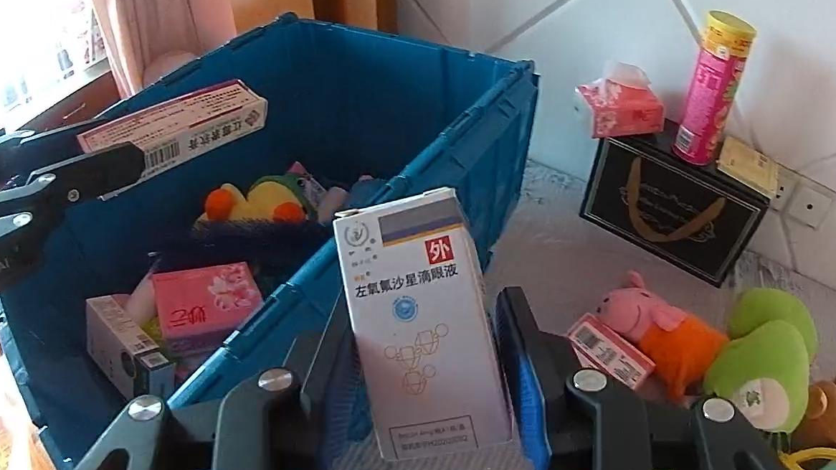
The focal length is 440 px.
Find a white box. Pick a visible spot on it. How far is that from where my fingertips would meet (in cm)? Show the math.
Where the fingertips would meet: pixel (431, 306), depth: about 12.9 cm
White box: pixel (420, 329), depth: about 9.3 cm
Forward = object depth - fingertip depth = 9.3 - 12.9 = -3.6 cm
Right of the fingertips: about -0.3 cm
Down from the fingertips: about -0.5 cm
Straight-line distance = sqrt(forward^2 + right^2 + down^2) = sqrt((-3.6)^2 + (-0.3)^2 + (-0.5)^2) = 3.6 cm
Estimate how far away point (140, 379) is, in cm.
33.4
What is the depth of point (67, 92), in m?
1.150
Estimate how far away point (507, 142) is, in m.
0.443
